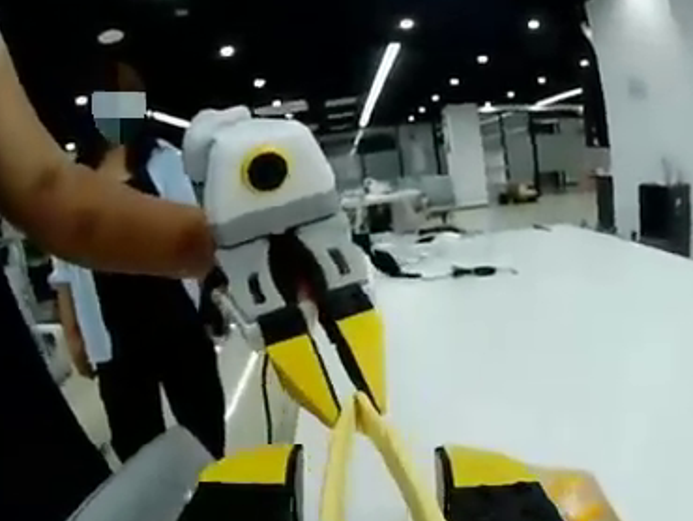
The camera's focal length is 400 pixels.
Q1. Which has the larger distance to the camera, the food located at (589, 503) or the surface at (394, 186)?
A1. surface at (394, 186)

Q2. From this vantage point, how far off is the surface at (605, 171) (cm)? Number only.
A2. 300.4

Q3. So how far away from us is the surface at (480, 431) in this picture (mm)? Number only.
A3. 473

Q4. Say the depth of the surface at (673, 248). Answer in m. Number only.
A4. 2.003

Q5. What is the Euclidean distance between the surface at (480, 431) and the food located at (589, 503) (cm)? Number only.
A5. 20.0

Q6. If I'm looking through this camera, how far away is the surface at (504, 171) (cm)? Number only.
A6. 553.3

